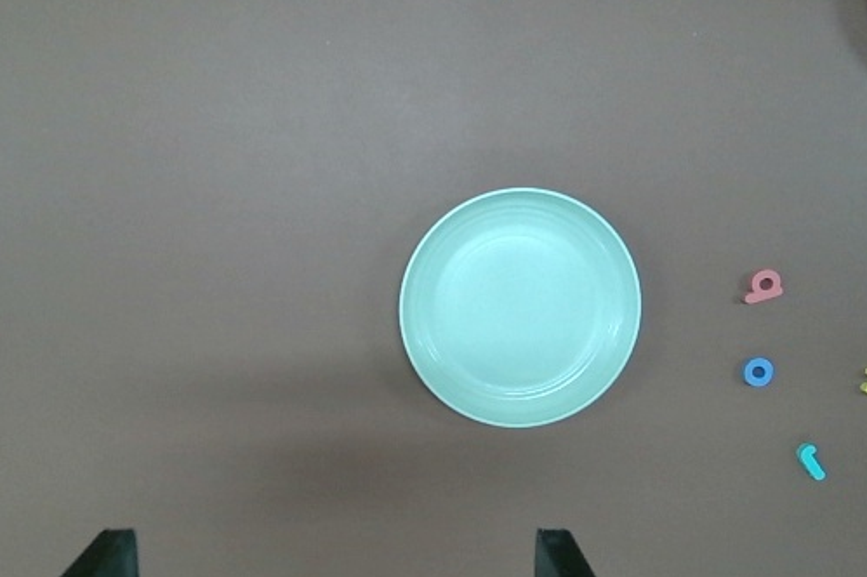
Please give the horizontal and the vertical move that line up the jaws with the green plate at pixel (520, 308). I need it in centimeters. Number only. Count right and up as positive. +12.7, +1.0
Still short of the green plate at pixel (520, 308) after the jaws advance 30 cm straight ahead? Yes.
